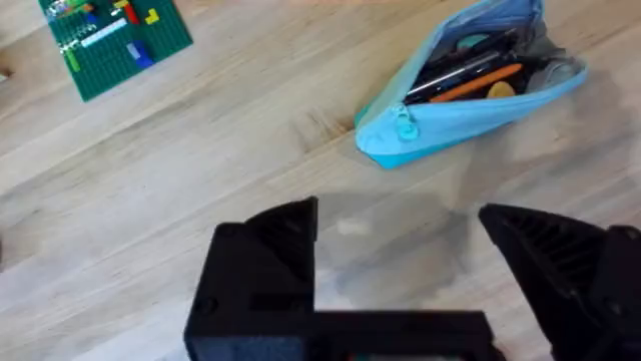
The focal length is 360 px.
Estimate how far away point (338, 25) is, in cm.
45.5
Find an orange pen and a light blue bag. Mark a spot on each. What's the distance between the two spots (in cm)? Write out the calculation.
Orange pen: at (482, 81), depth ≈ 39.3 cm
Light blue bag: at (404, 131), depth ≈ 36.1 cm
Difference across the image ≈ 10.8 cm
Depth difference = 39.3 - 36.1 = 3.2 cm
Distance = √(difference across the image² + depth difference²) = √(10.8² + 3.2²) = 11.3 cm
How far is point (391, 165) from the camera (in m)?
0.421
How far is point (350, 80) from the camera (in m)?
0.446
